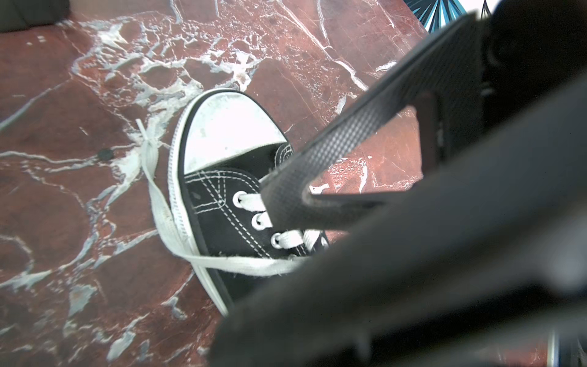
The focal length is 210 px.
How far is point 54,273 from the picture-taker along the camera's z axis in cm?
10.8

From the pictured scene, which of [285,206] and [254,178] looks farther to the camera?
[254,178]

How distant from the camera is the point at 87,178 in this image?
4.98 inches

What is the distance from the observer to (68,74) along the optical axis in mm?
141

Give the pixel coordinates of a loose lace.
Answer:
[159, 203]

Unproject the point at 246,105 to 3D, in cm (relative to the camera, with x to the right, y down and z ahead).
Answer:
(-3.2, -5.0, 14.1)

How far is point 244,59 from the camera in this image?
0.208 m

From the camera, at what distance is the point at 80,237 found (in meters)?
0.116

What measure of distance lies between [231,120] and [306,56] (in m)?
0.167

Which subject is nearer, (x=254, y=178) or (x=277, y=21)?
(x=254, y=178)

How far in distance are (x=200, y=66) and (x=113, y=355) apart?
0.199m

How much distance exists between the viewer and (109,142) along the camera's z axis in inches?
5.40

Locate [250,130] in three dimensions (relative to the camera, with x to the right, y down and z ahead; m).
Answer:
(-0.028, -0.032, 0.134)

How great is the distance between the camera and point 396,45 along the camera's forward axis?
0.353 metres

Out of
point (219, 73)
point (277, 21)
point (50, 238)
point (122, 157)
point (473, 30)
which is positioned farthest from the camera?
point (277, 21)

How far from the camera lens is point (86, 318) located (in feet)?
0.351

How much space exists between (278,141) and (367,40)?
0.935 ft

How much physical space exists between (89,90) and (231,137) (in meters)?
0.110
